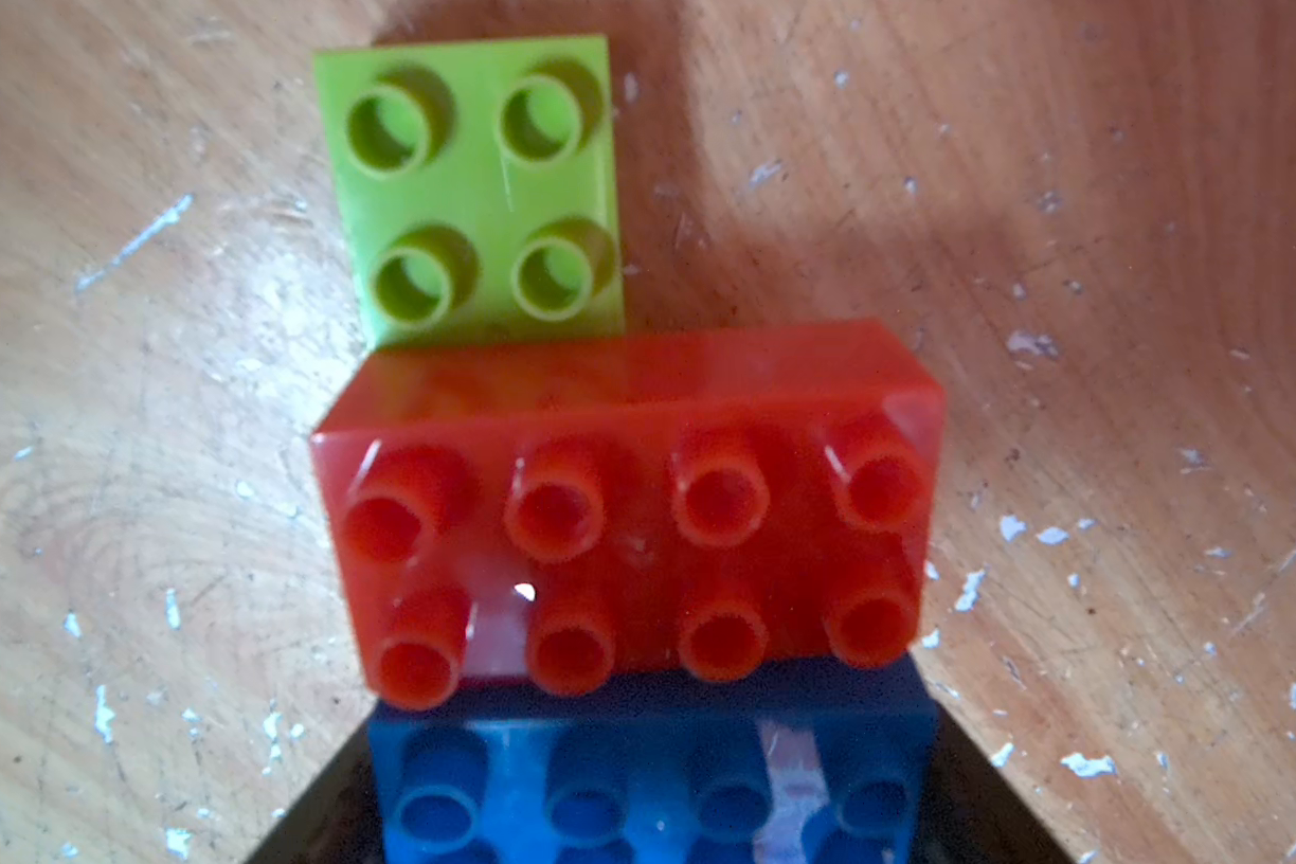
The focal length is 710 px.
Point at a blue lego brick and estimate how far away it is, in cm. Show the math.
Position in the image: (795, 741)
Endpoints: (383, 812), (918, 795)
Size in pixels = sqrt((918 - 383)**2 + (812 - 795)**2) = 535 px
Actual size ~ 5.8 cm
Distance = focal length * actual size / size in pixels = 710 * 5.8 / 535 = 7.7 cm
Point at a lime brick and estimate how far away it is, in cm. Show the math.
Position in the image: (470, 132)
Endpoints: (339, 200), (614, 184)
Size in pixels = sqrt((614 - 339)**2 + (200 - 184)**2) = 275 px
Actual size ~ 3.2 cm
Distance = focal length * actual size / size in pixels = 710 * 3.2 / 275 = 8.3 cm
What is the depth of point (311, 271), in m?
0.103
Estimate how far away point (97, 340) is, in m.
0.104
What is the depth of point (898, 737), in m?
0.080
